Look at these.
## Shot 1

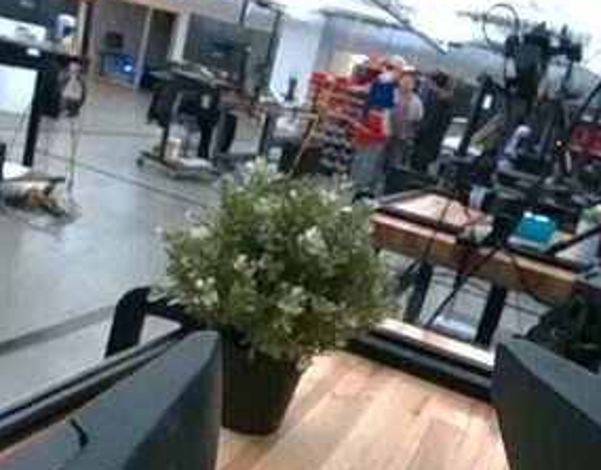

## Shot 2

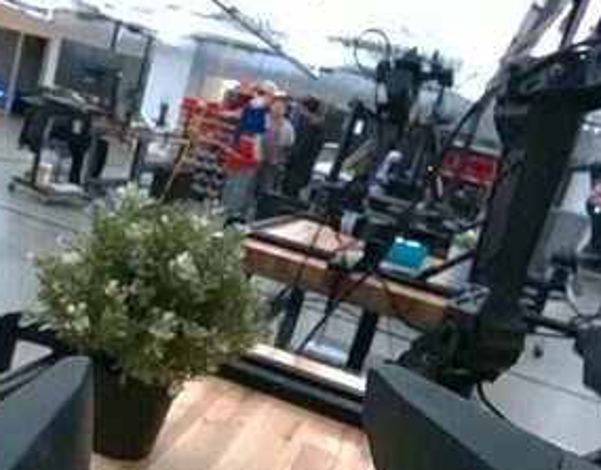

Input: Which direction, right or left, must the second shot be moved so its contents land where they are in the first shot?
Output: Right.
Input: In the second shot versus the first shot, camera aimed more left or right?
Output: Right.
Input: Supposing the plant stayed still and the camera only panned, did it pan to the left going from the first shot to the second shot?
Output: No.
